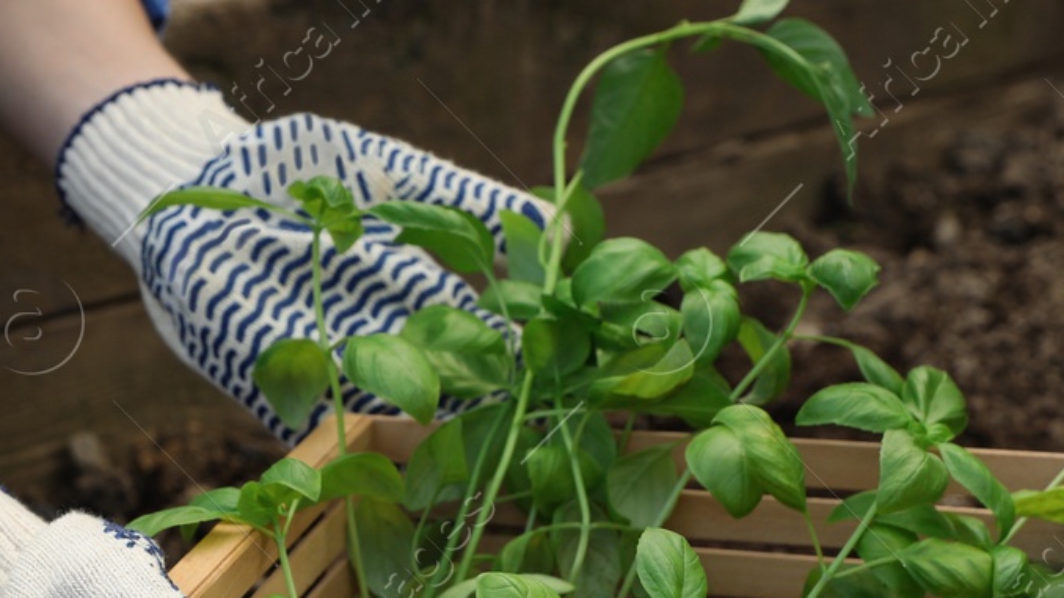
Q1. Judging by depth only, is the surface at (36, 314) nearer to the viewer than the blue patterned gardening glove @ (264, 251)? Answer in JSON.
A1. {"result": false}

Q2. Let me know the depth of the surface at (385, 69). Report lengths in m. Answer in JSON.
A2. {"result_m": 1.54}

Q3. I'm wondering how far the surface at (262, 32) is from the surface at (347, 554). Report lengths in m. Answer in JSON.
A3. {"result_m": 0.45}

